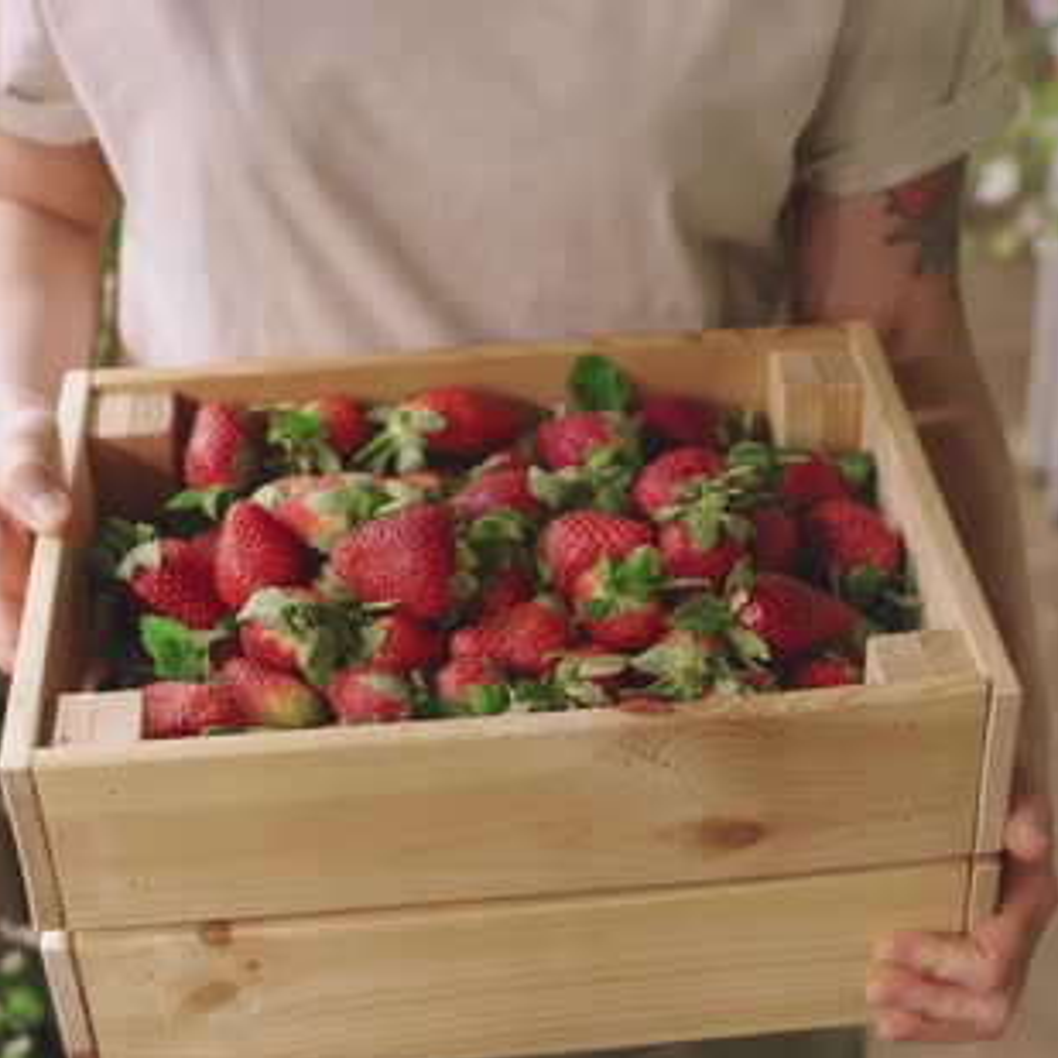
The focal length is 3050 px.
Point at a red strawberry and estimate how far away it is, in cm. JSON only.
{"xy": [443, 429], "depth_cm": 118.3}
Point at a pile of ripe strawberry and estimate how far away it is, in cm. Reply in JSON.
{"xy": [498, 563], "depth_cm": 111.8}
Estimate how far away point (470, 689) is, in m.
1.059
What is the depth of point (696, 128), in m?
1.175
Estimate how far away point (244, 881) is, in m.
1.065
